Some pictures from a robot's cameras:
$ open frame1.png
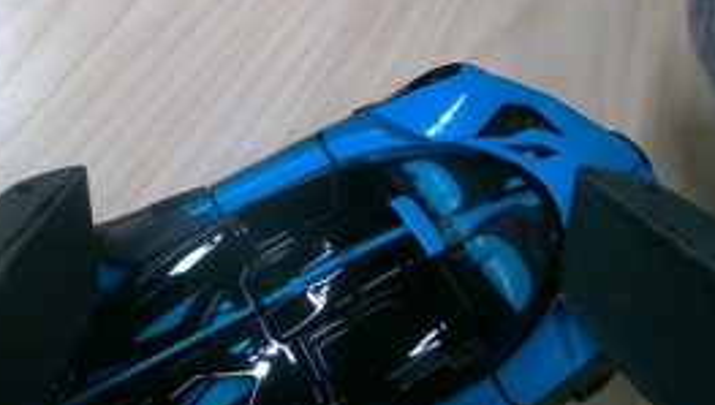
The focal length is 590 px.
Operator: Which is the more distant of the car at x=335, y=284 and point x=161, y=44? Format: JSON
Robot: {"value": "point x=161, y=44"}
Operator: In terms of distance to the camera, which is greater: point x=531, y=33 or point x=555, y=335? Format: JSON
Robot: {"value": "point x=531, y=33"}
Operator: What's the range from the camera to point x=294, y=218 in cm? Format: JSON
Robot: {"value_cm": 10.4}
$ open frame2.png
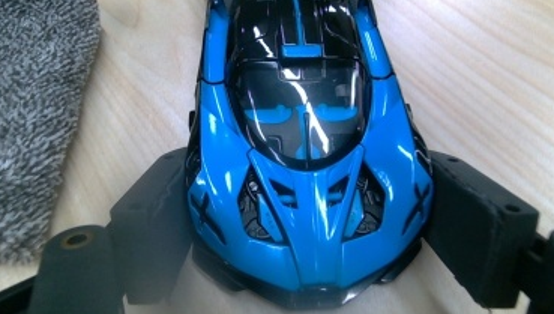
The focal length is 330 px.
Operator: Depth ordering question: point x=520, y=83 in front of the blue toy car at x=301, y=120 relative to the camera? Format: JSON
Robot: {"value": false}
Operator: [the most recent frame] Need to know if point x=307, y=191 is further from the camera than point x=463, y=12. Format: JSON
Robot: {"value": false}
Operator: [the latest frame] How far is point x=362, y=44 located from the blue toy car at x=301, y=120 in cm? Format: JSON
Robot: {"value_cm": 3.2}
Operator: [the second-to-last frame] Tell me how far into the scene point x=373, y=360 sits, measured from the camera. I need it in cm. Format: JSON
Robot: {"value_cm": 9.3}
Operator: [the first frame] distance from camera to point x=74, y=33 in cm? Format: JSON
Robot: {"value_cm": 15.8}
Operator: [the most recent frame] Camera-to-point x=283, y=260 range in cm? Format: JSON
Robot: {"value_cm": 6.9}
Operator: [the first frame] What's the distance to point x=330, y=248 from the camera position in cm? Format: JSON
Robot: {"value_cm": 10.0}
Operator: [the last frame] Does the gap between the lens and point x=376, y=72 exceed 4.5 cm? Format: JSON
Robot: {"value": true}
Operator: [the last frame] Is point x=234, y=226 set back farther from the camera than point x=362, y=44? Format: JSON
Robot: {"value": false}
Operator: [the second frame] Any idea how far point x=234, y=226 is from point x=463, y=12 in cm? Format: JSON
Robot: {"value_cm": 15.4}
